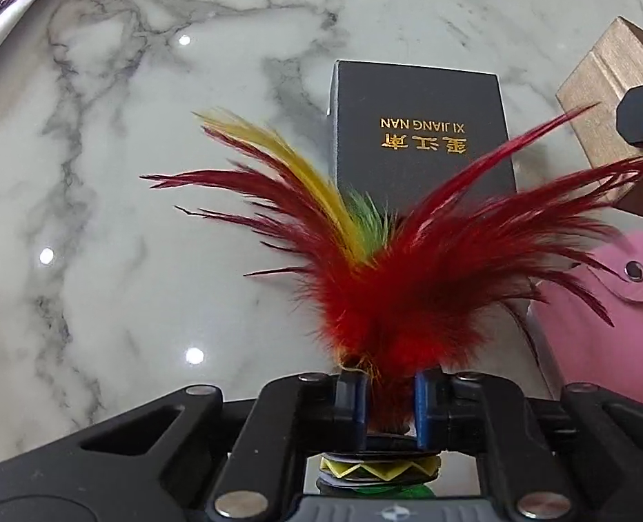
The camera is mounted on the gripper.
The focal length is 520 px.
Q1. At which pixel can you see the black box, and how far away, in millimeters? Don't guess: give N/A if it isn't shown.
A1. (x=420, y=134), 184 mm

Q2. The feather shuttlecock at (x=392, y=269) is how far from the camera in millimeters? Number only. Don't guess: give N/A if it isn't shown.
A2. 133

